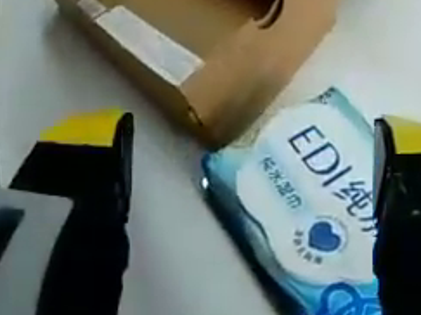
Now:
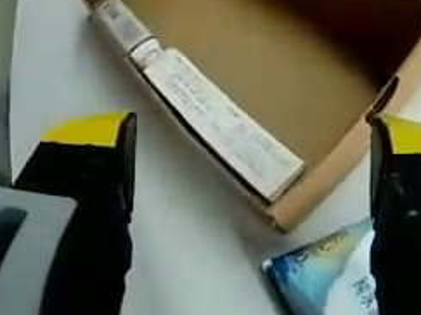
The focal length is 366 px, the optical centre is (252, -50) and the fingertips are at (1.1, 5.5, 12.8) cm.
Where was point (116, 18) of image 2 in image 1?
[81, 0]
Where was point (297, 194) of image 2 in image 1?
[203, 81]
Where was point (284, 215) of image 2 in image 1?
[198, 107]
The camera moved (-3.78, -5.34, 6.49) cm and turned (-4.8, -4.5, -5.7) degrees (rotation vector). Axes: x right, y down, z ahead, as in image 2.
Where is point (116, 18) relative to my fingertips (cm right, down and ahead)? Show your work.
Same point in image 1: (81, 0)
Lens distortion: large, but it mostly cancels out here
Corrected for the turn = (81, 0) rotated by (4.8, 4.5, 5.7) degrees = (113, -47)
Parallax in y = -47 - 18 = -65 px
Pixels from centre = -47 - (-50) = 3 px
Depth = (focal length * move down - pixels from centre * move ahead) / parallax = (366 * (-5.34) - 3 * 6.49) / (-65) = (-1954.44 - 19.47) / (-65) = -1973.91 / (-65) = 30.4 cm
Right of the camera ≈ -11.9 cm
Down from the camera ≈ 6.0 cm
Offset = (right, down, depth) - fingertips = (-11.9, 6.0, 30.4) - (1.1, 5.5, 12.8) = (-13.0, 0.5, 17.6) cm
Would closing now pinch that exact spot? no
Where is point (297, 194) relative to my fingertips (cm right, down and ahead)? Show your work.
Same point in image 1: (203, 81)
Lens distortion: too large to triangulate
Depth by eye ≈ 13.5 cm
Right of the camera ≈ 2.0 cm
Down from the camera ≈ 10.9 cm
Offset = (right, down, depth) - fingertips = (2.0, 10.9, 13.5) - (1.1, 5.5, 12.8) = (0.9, 5.4, 0.7) cm
Would closing now pinch that exact spot? no
